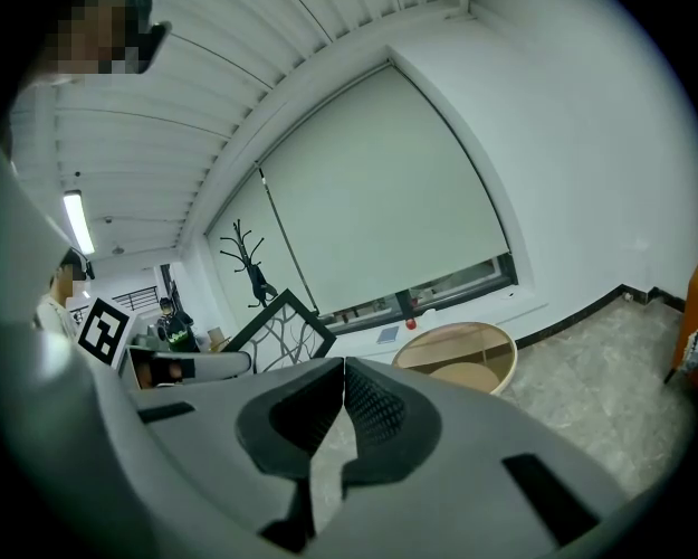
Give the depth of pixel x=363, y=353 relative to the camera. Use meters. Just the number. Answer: 1.331
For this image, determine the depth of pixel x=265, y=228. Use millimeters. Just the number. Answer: 1758
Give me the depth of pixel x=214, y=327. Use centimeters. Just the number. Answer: 260.0
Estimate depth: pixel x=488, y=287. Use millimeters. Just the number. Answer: 1096
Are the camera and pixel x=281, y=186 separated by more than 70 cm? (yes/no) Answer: yes
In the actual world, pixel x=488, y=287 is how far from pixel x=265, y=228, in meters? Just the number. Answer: 2.234
